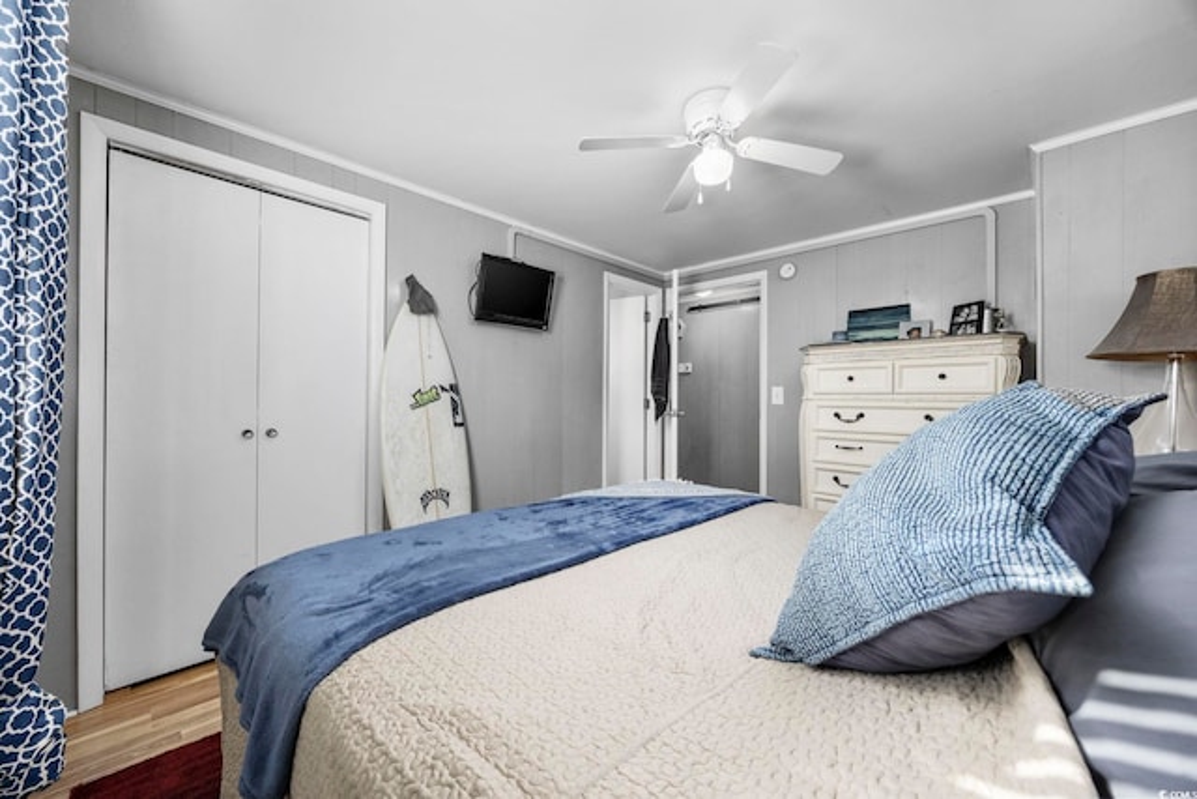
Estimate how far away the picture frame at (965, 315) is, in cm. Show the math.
Edge pixels: (950, 317), (985, 317)
Real size ≈ 21.2 cm
Size in pixels = 985 - 950 = 35 px
Focal length ≈ 490 px
Distance = focal length * real size / size in pixels = 490 * 21.2 / 35 = 296.8 cm
